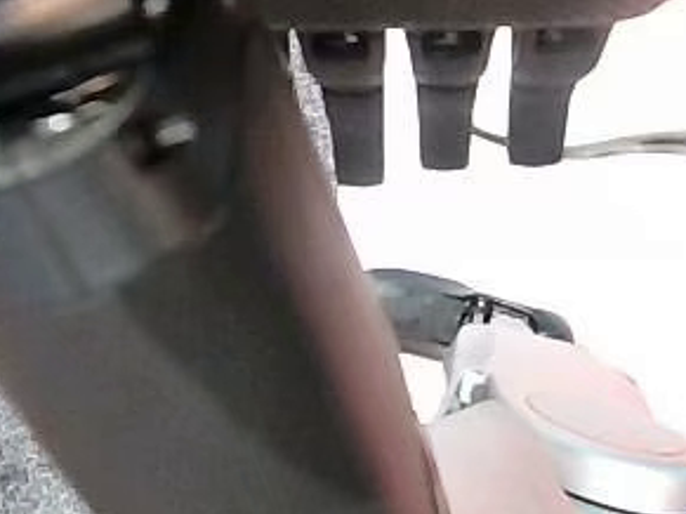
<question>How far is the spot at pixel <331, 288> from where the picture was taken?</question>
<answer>7.7 cm.</answer>
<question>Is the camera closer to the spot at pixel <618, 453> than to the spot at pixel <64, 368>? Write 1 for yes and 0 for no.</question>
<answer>0</answer>
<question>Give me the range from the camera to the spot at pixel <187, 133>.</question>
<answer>6.1 cm.</answer>
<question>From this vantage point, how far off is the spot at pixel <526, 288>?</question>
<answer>59.3 cm.</answer>
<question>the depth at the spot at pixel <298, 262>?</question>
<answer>7.2 cm.</answer>
